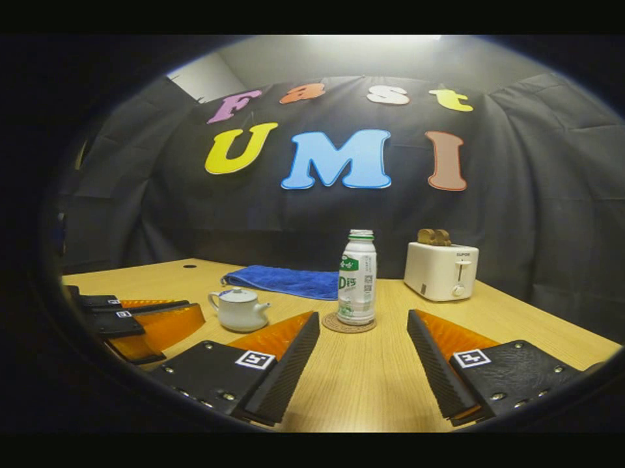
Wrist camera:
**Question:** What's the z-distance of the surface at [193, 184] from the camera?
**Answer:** The depth at the surface at [193, 184] is 879 millimetres.

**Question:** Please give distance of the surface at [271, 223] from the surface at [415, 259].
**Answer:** Measured in 3D, the distance from the surface at [271, 223] to the surface at [415, 259] is 505 millimetres.

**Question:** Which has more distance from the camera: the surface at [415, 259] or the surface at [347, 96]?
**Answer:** Measured from the camera, the farther of the surface at [347, 96] and the surface at [415, 259] is the surface at [347, 96].

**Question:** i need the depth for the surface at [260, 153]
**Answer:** The depth at the surface at [260, 153] is 798 millimetres.

